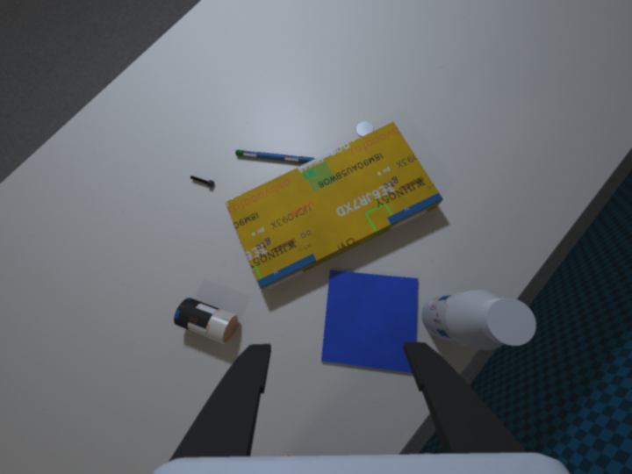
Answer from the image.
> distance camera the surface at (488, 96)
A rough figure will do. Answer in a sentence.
The distance from the camera to the surface at (488, 96) is 0.39 m.
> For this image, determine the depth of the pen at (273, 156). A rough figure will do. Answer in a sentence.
The pen at (273, 156) appears at a camera distance of 0.39 m.
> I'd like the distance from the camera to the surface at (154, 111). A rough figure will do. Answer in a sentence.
Relative to the camera, the surface at (154, 111) sits at a depth of 0.43 m.
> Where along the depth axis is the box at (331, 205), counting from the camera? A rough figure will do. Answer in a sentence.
From the viewpoint of this photo, the box at (331, 205) is 0.34 m away.
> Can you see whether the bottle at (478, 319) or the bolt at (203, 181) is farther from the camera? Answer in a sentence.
Of the bottle at (478, 319) and the bolt at (203, 181), the one sitting further away is the bolt.
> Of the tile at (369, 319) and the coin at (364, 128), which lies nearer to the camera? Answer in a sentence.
In the depth comparison of the tile at (369, 319) and the coin at (364, 128), the closer one is the tile.
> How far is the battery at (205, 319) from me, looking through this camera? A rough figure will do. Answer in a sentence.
The camera is separated from the battery at (205, 319) by 0.32 m.
